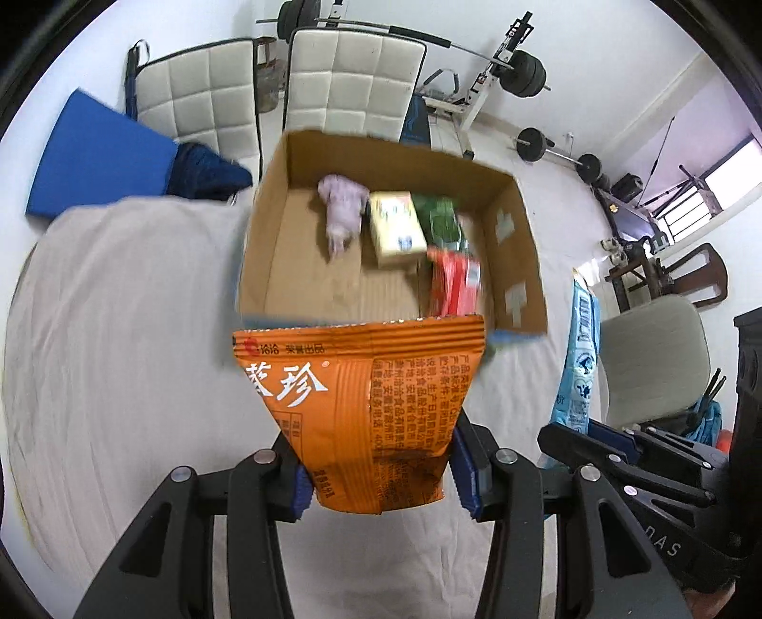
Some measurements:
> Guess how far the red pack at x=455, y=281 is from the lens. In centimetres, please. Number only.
35.6
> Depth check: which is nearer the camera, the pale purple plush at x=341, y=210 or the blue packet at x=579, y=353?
blue packet
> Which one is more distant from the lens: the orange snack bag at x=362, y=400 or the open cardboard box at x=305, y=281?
open cardboard box
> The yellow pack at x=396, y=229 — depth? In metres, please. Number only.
0.362
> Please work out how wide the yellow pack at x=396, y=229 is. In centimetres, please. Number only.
6.6
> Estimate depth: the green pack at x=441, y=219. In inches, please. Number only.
15.1
